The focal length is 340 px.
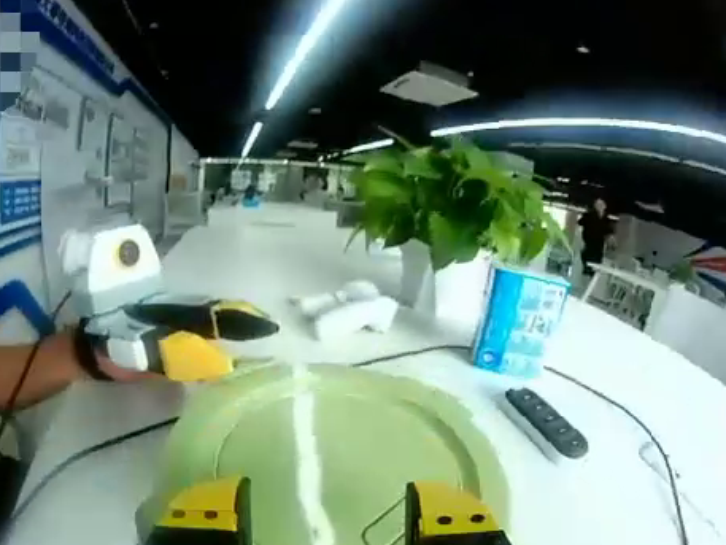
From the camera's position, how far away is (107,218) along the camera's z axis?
8.795 ft

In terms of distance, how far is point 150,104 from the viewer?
3657 mm

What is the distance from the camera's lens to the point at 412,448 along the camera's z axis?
0.155 m

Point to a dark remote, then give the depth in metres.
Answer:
(547, 423), 0.273 metres

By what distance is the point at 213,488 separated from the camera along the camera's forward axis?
80 mm

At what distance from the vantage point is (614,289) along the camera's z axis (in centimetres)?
340.7

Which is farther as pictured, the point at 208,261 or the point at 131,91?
the point at 131,91

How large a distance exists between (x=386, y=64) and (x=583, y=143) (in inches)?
117.77

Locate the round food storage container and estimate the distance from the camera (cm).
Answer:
[321,464], 13.9 cm

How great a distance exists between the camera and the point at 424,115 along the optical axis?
4669 mm

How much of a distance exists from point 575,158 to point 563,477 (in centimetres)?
574.6

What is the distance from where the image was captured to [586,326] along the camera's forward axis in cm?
65.8

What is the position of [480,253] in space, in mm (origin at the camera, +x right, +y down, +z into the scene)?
(207, -38, 570)

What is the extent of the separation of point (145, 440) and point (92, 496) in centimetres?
7.1

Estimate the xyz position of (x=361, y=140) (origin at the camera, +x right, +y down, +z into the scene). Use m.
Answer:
(0.003, -2.256, 5.427)

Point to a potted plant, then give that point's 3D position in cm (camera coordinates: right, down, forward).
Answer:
(448, 204), at (12.8, -10.4, 48.6)

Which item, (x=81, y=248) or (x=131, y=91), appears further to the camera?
(x=131, y=91)

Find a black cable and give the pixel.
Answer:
(674,490)

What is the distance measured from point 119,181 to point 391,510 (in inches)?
163.54

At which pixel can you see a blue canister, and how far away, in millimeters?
[517, 320], 374 millimeters

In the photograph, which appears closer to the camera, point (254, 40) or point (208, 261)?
point (208, 261)

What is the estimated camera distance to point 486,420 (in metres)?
0.298
